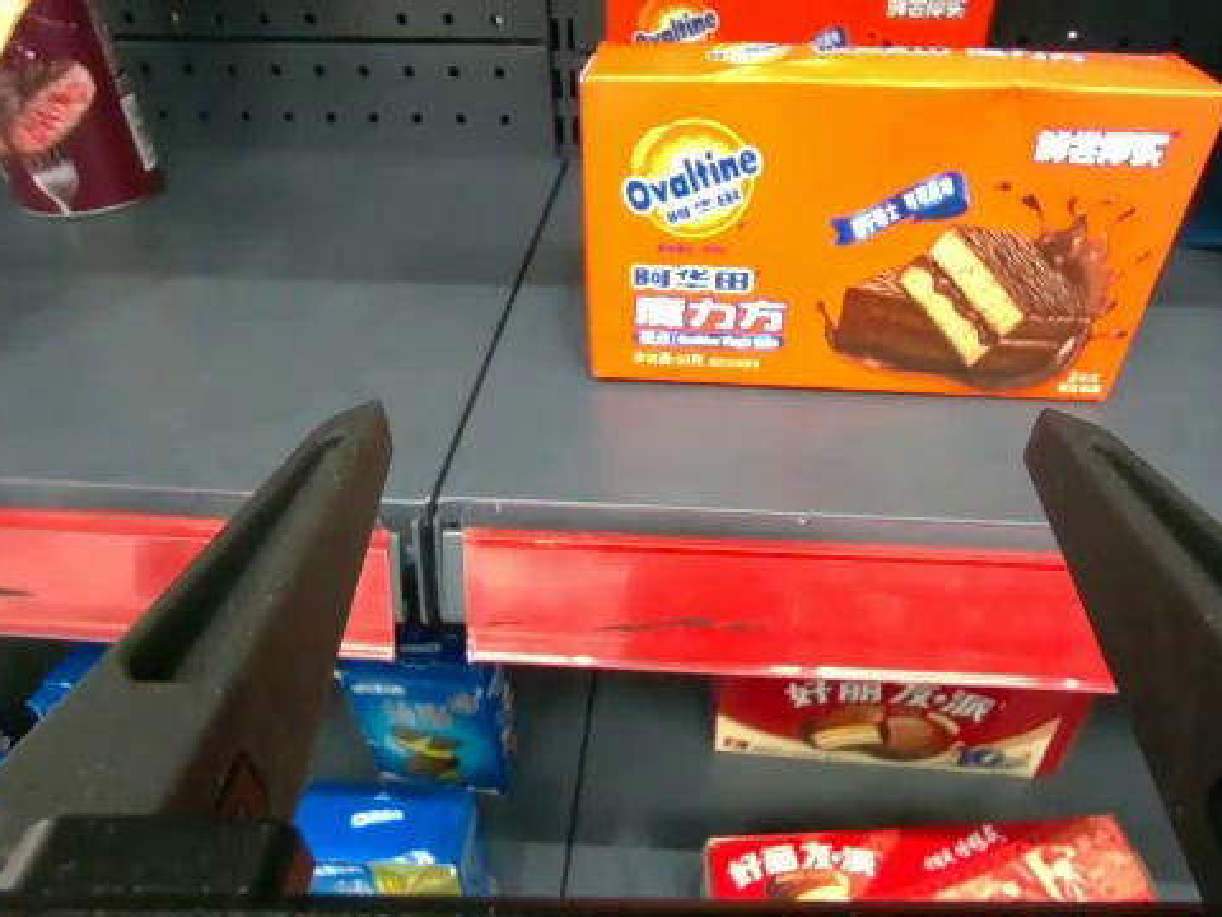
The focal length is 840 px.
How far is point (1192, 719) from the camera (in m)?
0.085
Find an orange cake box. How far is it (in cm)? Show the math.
Location: (902, 217)
Opposite edges: (586, 206), (1174, 230)
Size in pixels = √((1174 − 586)² + (230 − 206)²) = 588 px
Actual size ≈ 17.4 cm
Distance from the camera = focal length × actual size / size in pixels = 840 × 17.4 / 588 = 24.9 cm
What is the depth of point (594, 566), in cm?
24.2
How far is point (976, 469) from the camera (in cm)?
25.2
